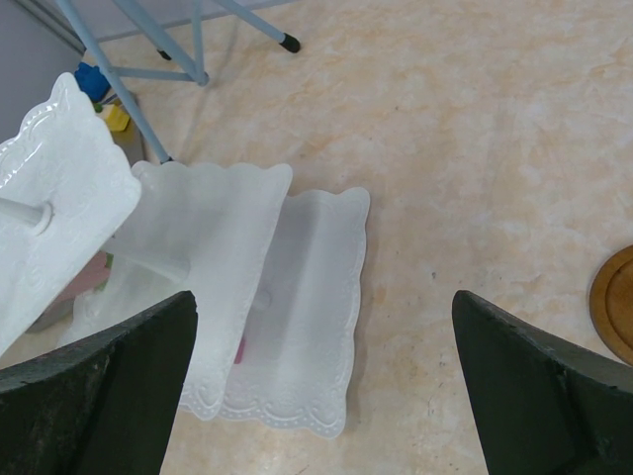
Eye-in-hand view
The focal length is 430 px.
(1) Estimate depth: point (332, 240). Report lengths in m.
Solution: Point (332, 240) sits about 0.459 meters away.
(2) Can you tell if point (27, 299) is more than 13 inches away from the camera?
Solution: No
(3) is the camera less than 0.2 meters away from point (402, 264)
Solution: No
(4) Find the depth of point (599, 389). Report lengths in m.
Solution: Roughly 0.067 meters from the viewpoint.
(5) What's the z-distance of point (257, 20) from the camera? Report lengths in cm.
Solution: It's 55.3 centimeters away.
